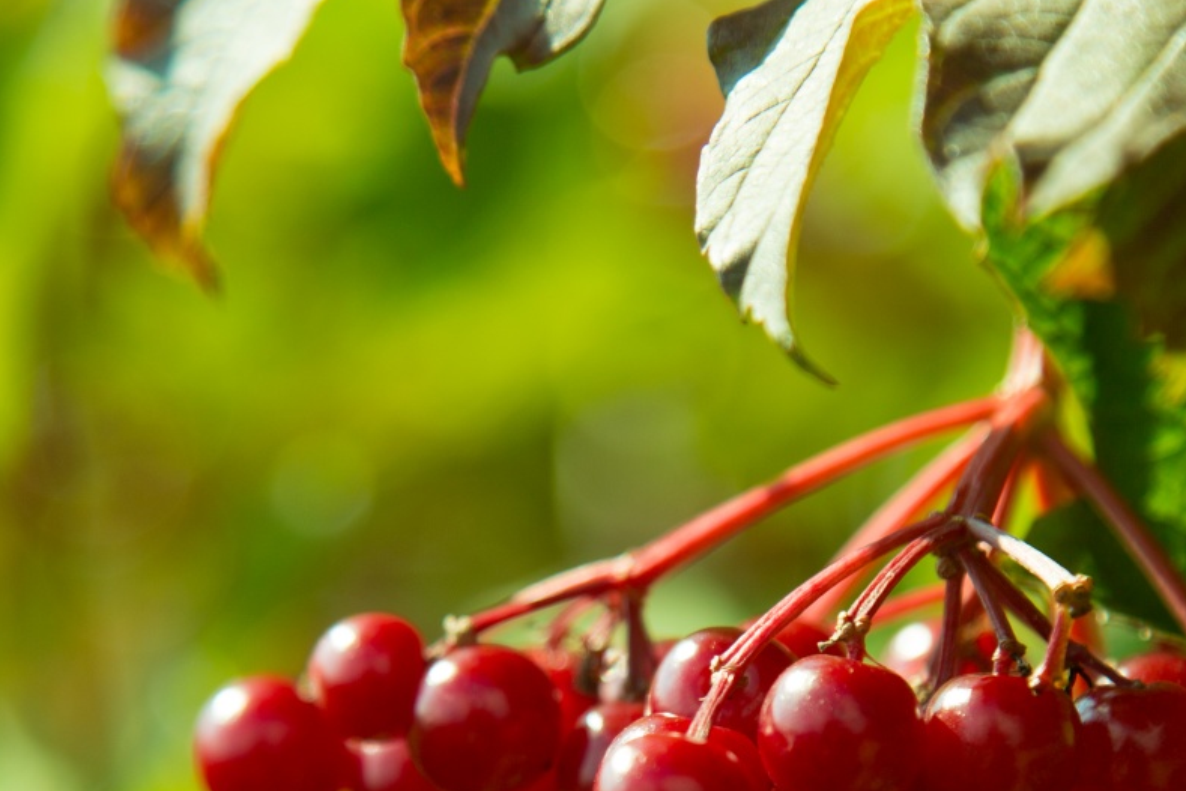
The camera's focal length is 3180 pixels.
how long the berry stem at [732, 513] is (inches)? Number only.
1.3
